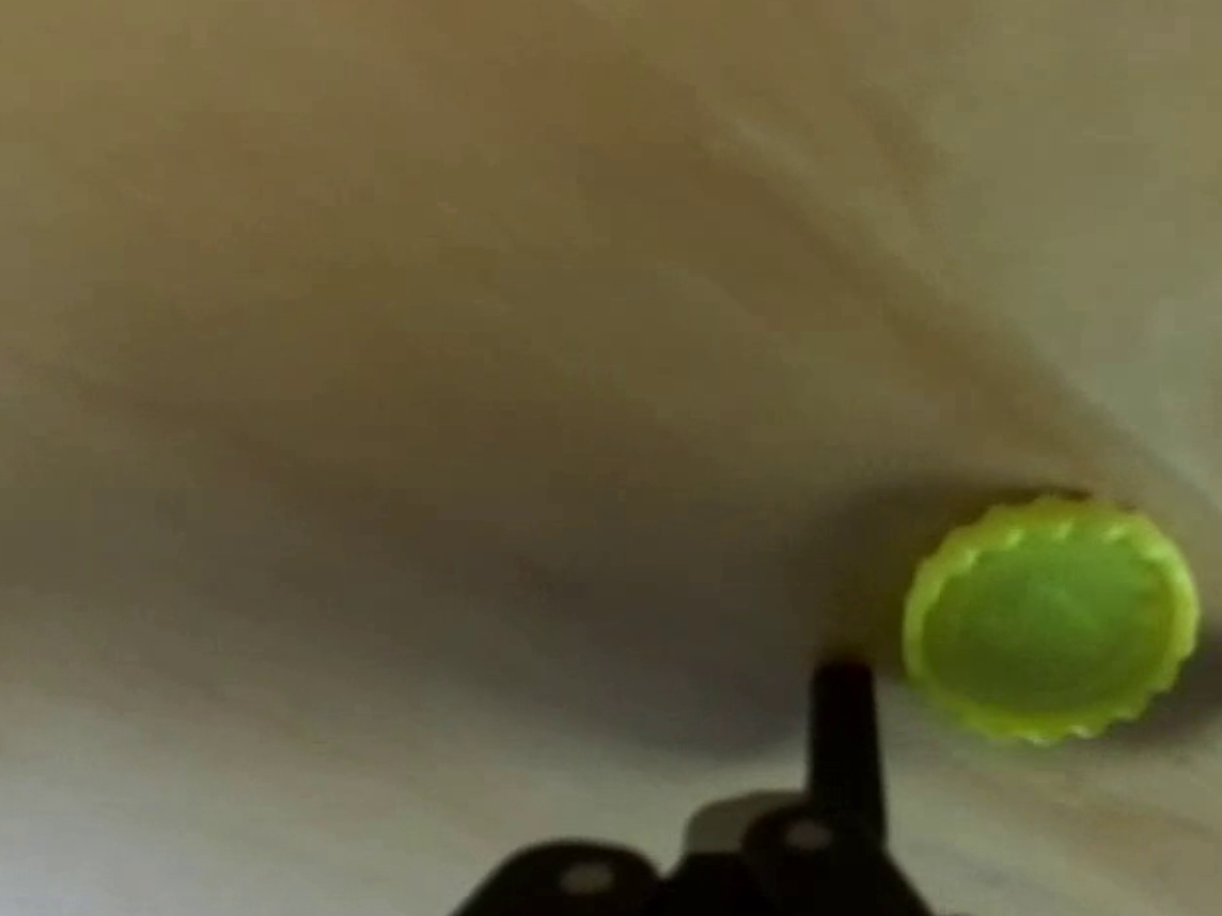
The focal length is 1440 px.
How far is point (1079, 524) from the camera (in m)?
0.148
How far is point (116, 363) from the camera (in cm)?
13.7
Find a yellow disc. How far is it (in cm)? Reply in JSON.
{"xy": [1050, 622], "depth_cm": 15.5}
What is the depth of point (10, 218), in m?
0.128
